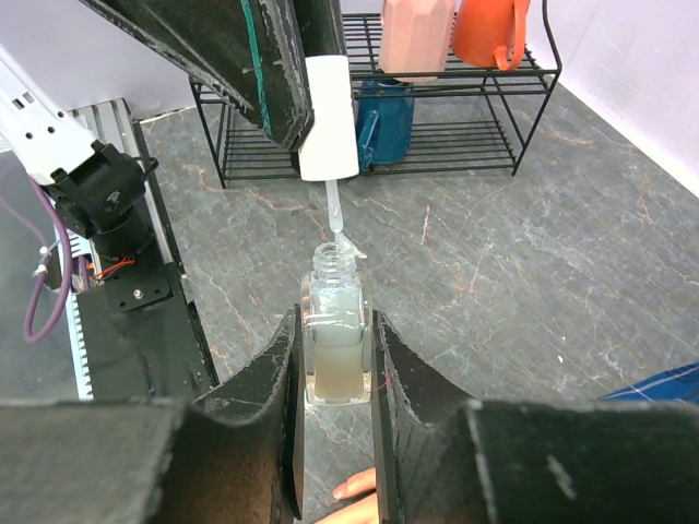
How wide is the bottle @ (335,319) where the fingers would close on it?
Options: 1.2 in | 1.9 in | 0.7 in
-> 0.7 in
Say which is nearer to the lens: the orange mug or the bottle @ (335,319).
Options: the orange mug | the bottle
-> the bottle
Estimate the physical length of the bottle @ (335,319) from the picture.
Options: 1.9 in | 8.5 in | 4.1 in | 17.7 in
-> 1.9 in
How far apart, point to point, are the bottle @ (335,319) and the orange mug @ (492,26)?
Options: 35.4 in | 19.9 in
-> 19.9 in
